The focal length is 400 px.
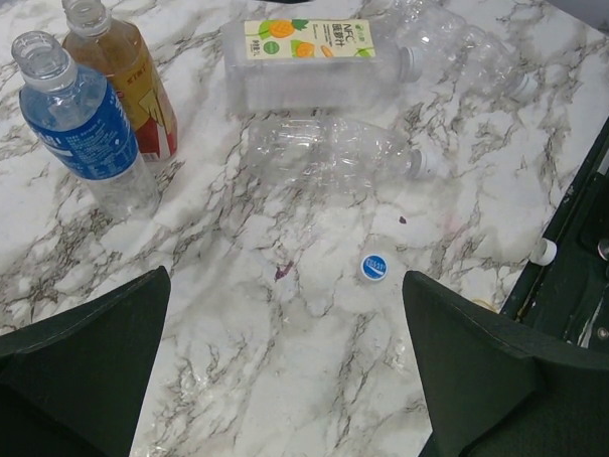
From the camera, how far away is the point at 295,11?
21.59 inches

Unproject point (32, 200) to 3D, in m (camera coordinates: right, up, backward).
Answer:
(-0.292, 0.030, -0.418)

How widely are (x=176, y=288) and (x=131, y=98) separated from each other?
0.607 feet

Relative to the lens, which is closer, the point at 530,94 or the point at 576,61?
the point at 530,94

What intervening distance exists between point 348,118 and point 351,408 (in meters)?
0.330

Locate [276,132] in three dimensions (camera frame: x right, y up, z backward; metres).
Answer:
(-0.034, 0.115, -0.475)

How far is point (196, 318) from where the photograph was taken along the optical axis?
0.390 meters

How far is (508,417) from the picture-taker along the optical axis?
2.93 inches

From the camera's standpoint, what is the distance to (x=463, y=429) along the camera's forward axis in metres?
0.095

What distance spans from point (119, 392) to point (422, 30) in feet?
1.944

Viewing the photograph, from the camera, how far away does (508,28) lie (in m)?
0.573

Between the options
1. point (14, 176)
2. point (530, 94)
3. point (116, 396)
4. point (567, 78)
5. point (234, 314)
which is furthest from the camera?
point (567, 78)

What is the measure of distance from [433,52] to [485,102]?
0.100 metres

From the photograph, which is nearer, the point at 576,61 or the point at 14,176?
the point at 14,176

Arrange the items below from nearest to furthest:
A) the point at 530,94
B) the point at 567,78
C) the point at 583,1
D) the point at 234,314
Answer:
the point at 234,314, the point at 530,94, the point at 567,78, the point at 583,1

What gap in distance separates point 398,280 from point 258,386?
0.587 ft

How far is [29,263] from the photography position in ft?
1.294

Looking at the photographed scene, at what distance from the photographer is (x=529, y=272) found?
439mm

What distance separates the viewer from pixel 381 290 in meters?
0.416

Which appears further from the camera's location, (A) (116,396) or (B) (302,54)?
(B) (302,54)

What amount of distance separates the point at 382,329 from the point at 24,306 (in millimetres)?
354

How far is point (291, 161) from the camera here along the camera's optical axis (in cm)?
46.2

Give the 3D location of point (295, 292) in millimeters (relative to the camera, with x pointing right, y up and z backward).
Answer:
(-9, -66, -408)
